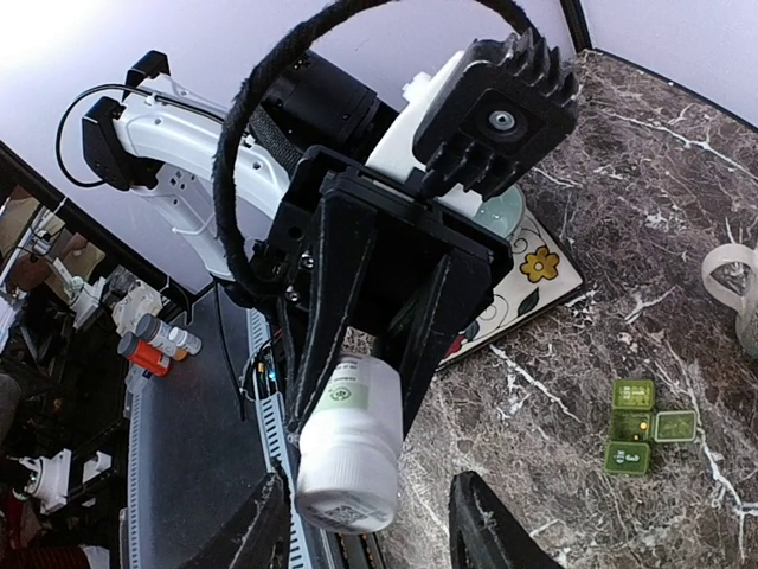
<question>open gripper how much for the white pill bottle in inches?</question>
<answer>1.0</answer>
